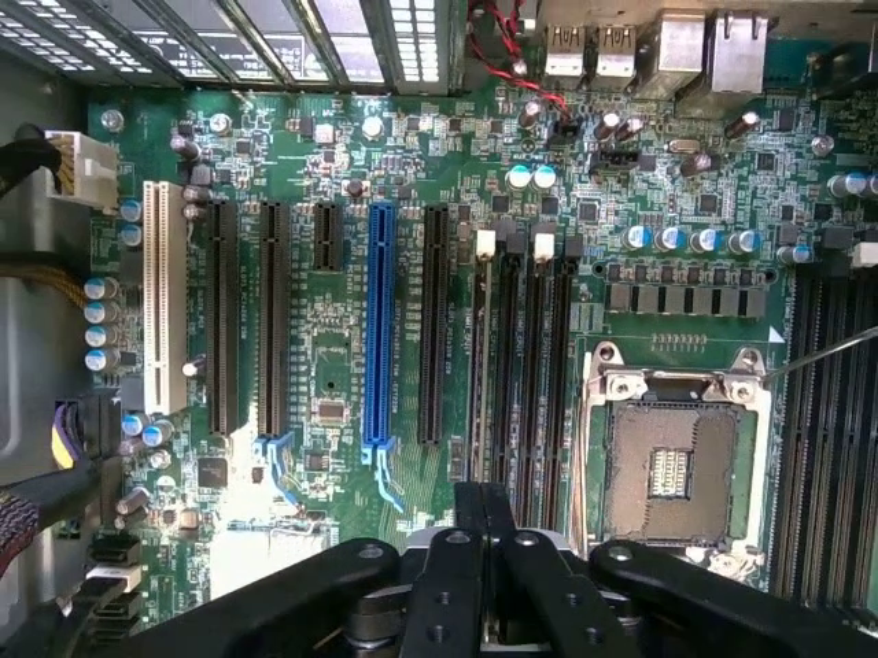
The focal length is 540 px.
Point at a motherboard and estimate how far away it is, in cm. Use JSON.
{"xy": [376, 302], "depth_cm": 20.3}
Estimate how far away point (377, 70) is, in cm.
18.8
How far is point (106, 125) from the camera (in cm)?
20.5
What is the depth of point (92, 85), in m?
0.20
